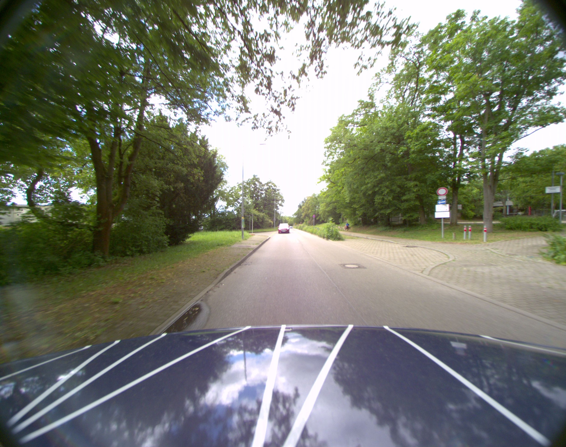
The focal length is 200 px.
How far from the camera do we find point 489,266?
7.17 meters

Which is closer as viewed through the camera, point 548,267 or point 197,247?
point 548,267

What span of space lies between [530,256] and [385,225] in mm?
16634

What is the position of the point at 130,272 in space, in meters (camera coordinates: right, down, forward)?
(-4.70, 1.41, 6.06)

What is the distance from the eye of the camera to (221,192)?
111ft

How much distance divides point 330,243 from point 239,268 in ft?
33.7

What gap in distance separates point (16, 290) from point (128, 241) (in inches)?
134

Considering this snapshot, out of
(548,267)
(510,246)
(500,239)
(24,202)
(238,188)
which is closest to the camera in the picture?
(24,202)

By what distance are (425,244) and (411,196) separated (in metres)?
6.88

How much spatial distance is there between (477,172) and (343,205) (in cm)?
1805

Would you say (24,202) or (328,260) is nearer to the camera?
(24,202)

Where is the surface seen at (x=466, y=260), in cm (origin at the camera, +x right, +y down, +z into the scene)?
(769, 145, 838)

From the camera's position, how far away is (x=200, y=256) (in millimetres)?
9079

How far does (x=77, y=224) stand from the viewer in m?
6.94

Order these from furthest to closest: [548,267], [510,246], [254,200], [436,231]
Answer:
[254,200] → [436,231] → [510,246] → [548,267]

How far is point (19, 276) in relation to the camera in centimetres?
483

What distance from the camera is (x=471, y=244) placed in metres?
11.9

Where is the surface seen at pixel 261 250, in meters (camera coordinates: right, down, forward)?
(-1.39, 1.55, 12.36)

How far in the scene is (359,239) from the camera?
19.5 metres

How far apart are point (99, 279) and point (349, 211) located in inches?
1174

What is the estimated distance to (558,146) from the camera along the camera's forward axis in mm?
43194

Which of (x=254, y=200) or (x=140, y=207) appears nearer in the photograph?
(x=140, y=207)

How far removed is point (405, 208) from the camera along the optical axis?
1906 cm
